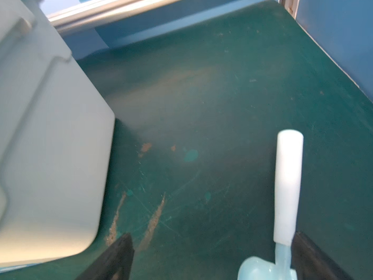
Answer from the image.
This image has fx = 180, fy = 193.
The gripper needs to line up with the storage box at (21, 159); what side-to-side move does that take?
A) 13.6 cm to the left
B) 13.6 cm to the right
A
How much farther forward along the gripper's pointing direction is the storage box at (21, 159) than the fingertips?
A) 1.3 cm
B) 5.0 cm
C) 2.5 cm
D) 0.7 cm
B
